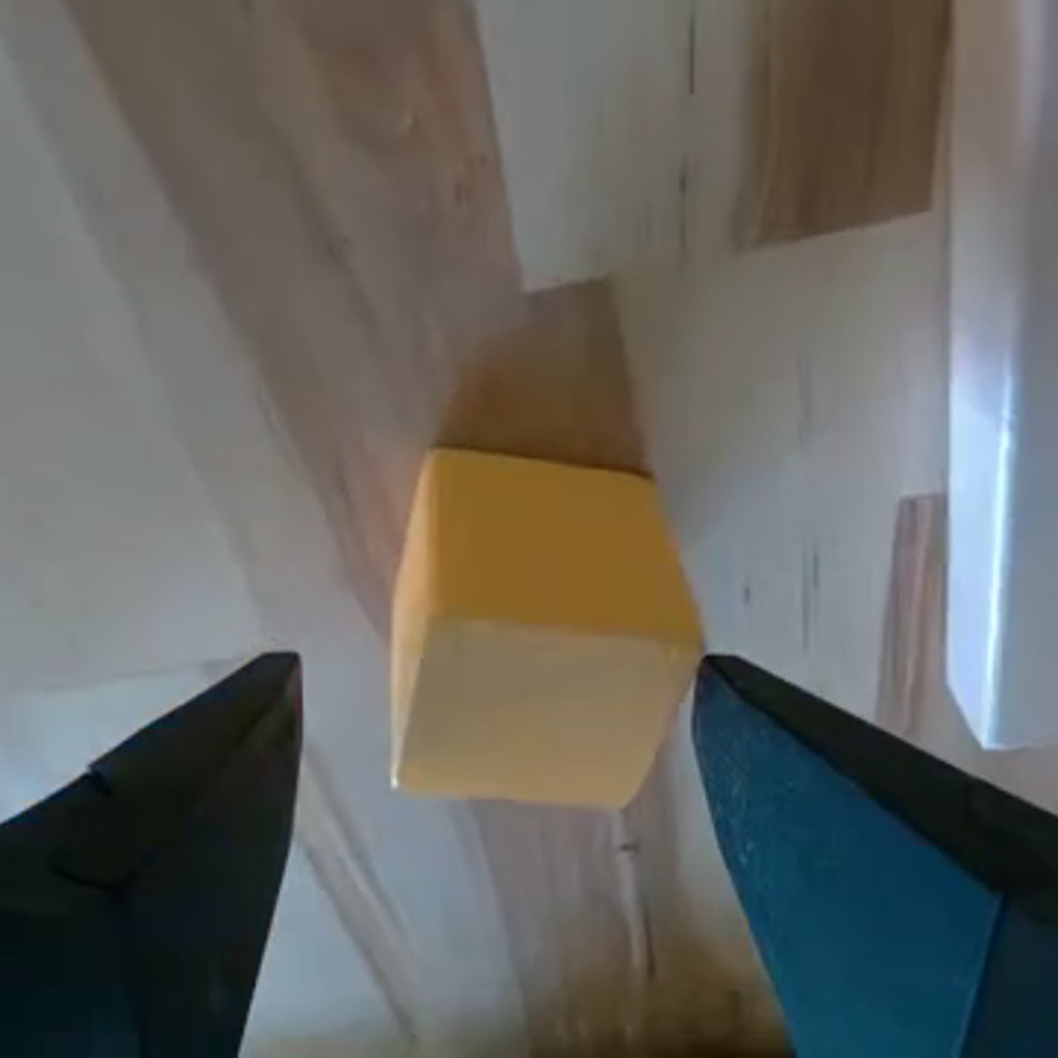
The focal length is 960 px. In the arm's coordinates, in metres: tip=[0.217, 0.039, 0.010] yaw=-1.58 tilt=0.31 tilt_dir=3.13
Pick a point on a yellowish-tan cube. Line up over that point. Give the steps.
Yellowish-tan cube: at (539, 630)
Where the gripper would land: (514, 703)
Offset right in the image ≈ 0.002 m
Offset up in the image ≈ 0.014 m
Image right, in the arm's axes = (cos(yaw), sin(yaw)) = (cos(-1.58), sin(-1.58)) = (-0.009, -1.000)
Image up, in the arm's axes = (-sin(yaw), cos(yaw)) = (1.000, -0.009)
Move = offset right · image right + offset up · image up = 0.002 · (-0.009, -1.000) + 0.014 · (1.000, -0.009) = (0.014, -0.002) m
Target = tip + move = (0.217, 0.039) + (0.014, -0.002) = (0.231, 0.037) m
Distance to move = √(0.014² + (-0.002)²) = 0.014 m
Lined up before the move (within 0.02 m)? 0.014 < 0.02, so yes
